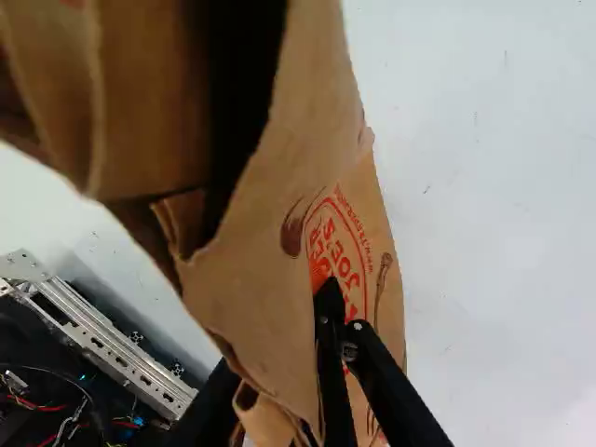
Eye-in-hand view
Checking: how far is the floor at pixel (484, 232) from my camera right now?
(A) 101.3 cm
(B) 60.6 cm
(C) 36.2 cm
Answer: (C) 36.2 cm
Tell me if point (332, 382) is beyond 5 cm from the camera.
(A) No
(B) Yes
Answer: (B) Yes
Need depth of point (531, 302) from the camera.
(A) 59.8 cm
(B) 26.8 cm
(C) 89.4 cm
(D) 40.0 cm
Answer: (D) 40.0 cm
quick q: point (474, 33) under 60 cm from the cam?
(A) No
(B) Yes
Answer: (B) Yes
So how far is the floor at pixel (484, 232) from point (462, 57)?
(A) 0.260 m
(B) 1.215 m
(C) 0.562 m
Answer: (A) 0.260 m
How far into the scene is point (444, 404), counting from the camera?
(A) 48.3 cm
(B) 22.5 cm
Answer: (A) 48.3 cm
